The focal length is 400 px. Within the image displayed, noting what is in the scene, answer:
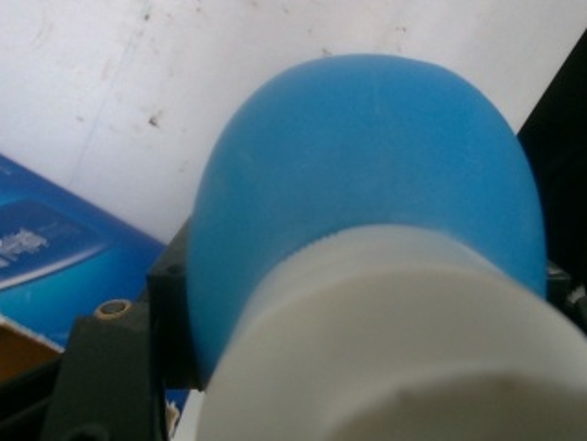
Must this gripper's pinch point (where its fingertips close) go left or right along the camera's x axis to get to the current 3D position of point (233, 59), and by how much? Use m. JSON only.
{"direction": "left", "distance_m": 0.057}

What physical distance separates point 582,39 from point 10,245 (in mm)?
414

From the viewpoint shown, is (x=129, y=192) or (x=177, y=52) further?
(x=129, y=192)

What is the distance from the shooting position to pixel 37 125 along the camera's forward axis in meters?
0.313

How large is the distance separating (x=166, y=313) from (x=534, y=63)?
1.076 ft

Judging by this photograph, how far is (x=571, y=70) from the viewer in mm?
301

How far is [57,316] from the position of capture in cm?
20.0

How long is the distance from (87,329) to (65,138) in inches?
11.25

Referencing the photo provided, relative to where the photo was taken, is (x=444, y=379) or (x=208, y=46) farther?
(x=208, y=46)

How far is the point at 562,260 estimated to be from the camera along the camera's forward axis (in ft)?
1.090

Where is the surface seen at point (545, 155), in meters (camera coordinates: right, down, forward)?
(0.205, -0.053, 0.318)

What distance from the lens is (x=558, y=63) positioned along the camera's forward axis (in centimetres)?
29.9

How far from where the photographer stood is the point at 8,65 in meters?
0.303

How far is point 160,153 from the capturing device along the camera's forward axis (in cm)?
31.7

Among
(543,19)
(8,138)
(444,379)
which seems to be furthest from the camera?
(8,138)

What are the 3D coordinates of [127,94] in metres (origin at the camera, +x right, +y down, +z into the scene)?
(-0.129, -0.097, 0.307)

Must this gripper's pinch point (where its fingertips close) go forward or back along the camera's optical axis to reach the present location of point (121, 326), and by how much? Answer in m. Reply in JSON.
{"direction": "back", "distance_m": 0.030}

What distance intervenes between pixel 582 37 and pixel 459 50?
93 millimetres

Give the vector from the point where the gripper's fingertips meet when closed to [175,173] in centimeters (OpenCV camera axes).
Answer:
(-10.7, -4.4, 20.8)

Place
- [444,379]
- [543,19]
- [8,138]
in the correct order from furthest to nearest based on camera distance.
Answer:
[8,138] → [543,19] → [444,379]

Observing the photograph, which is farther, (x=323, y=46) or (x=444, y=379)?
(x=323, y=46)

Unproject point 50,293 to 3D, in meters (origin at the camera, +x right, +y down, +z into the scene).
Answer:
(-0.129, 0.038, 0.210)

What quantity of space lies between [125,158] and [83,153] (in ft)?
0.111

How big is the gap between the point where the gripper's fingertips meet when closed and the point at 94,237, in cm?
22.8

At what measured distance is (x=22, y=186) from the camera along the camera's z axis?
0.289m

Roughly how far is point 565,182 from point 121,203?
0.366 m

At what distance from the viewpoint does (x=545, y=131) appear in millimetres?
313
